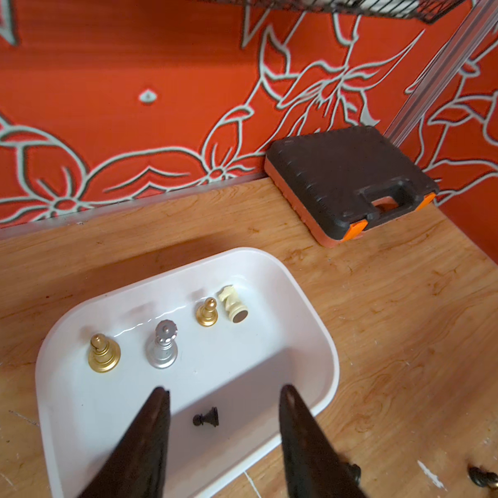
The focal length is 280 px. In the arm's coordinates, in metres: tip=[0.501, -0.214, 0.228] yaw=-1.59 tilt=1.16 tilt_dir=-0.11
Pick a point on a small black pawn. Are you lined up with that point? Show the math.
Small black pawn: at (205, 418)
Spot straight below the gripper: (178, 452)
Gap right in the picture ~ 0.024 m
Gap up in the picture ~ 0.024 m
Picture right, in the arm's axes = (cos(yaw), sin(yaw)) = (cos(-1.59), sin(-1.59)) = (-0.019, -1.000)
Picture up, in the arm's axes = (-sin(yaw), cos(yaw)) = (1.000, -0.019)
Move = gap right * picture right + gap up * picture up = 0.024 * (-0.019, -1.000) + 0.024 * (1.000, -0.019) = (0.024, -0.024) m
Goal = tip + move = (0.501, -0.214) + (0.024, -0.024) = (0.525, -0.238) m
Length of the move = sqrt(0.024**2 + (-0.024)**2) = 0.034 m
Lined up (within 0.02 m)? 0.034 >= 0.02, so no
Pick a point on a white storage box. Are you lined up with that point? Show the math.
White storage box: at (272, 358)
Spot straight below the gripper: (178, 452)
Gap right in the picture ~ 0.096 m
Gap up in the picture ~ 0.082 m
Picture right, in the arm's axes = (cos(yaw), sin(yaw)) = (cos(-1.59), sin(-1.59)) = (-0.019, -1.000)
Picture up, in the arm's axes = (-sin(yaw), cos(yaw)) = (1.000, -0.019)
Move = gap right * picture right + gap up * picture up = 0.096 * (-0.019, -1.000) + 0.082 * (1.000, -0.019) = (0.080, -0.098) m
Goal = tip + move = (0.501, -0.214) + (0.080, -0.098) = (0.581, -0.312) m
Length of the move = sqrt(0.080**2 + (-0.098)**2) = 0.127 m
Lined up (within 0.02 m)? 0.127 >= 0.02, so no
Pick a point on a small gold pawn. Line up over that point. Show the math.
Small gold pawn: at (207, 312)
Spot straight below the gripper: (178, 452)
Gap right in the picture ~ 0.019 m
Gap up in the picture ~ 0.116 m
Picture right, in the arm's axes = (cos(yaw), sin(yaw)) = (cos(-1.59), sin(-1.59)) = (-0.019, -1.000)
Picture up, in the arm's axes = (-sin(yaw), cos(yaw)) = (1.000, -0.019)
Move = gap right * picture right + gap up * picture up = 0.019 * (-0.019, -1.000) + 0.116 * (1.000, -0.019) = (0.116, -0.021) m
Goal = tip + move = (0.501, -0.214) + (0.116, -0.021) = (0.617, -0.235) m
Length of the move = sqrt(0.116**2 + (-0.021)**2) = 0.118 m
Lined up already (within 0.02 m)? 0.118 >= 0.02, so no
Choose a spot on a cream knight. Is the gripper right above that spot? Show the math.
Cream knight: at (233, 303)
Spot straight below the gripper: (178, 452)
Gap right in the picture ~ 0.048 m
Gap up in the picture ~ 0.131 m
Picture right, in the arm's axes = (cos(yaw), sin(yaw)) = (cos(-1.59), sin(-1.59)) = (-0.019, -1.000)
Picture up, in the arm's axes = (-sin(yaw), cos(yaw)) = (1.000, -0.019)
Move = gap right * picture right + gap up * picture up = 0.048 * (-0.019, -1.000) + 0.131 * (1.000, -0.019) = (0.130, -0.050) m
Goal = tip + move = (0.501, -0.214) + (0.130, -0.050) = (0.631, -0.264) m
Length of the move = sqrt(0.130**2 + (-0.050)**2) = 0.139 m
Lined up (within 0.02 m)? 0.139 >= 0.02, so no
